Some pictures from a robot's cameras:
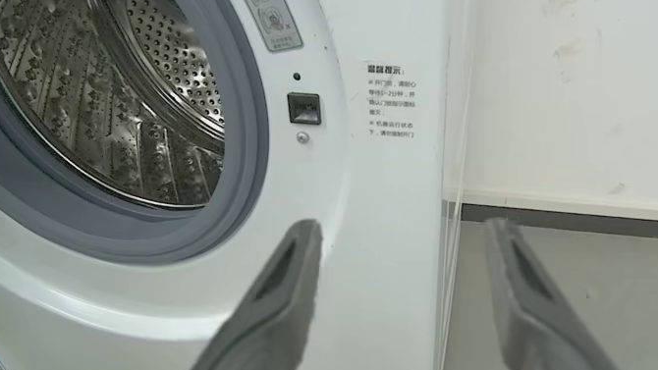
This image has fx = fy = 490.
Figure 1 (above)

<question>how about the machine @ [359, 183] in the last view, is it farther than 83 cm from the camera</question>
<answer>No</answer>
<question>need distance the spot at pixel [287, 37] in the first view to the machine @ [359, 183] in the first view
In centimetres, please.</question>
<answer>10.7</answer>
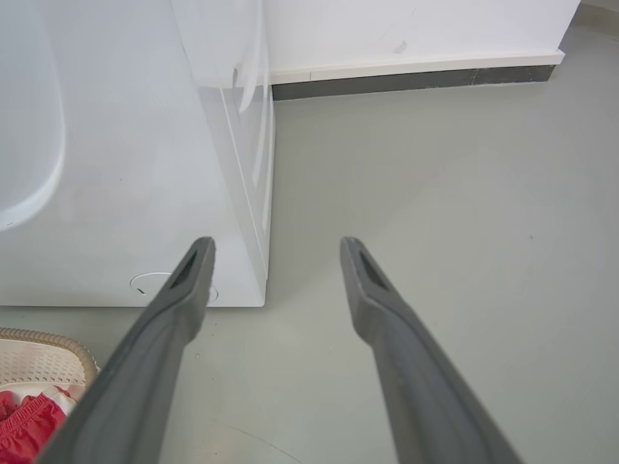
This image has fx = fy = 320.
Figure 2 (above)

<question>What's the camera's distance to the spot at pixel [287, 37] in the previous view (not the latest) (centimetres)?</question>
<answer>32.3</answer>
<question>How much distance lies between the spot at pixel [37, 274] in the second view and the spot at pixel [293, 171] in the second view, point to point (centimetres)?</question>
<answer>47.7</answer>
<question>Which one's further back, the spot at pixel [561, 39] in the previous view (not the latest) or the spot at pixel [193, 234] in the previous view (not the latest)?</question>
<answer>spot at pixel [561, 39] in the previous view (not the latest)</answer>
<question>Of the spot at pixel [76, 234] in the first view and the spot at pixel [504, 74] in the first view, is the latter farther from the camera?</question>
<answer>Yes</answer>
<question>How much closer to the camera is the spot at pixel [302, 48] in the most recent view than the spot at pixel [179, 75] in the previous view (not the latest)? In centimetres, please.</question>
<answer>11.1</answer>
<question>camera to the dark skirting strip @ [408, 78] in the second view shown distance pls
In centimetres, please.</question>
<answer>80.0</answer>
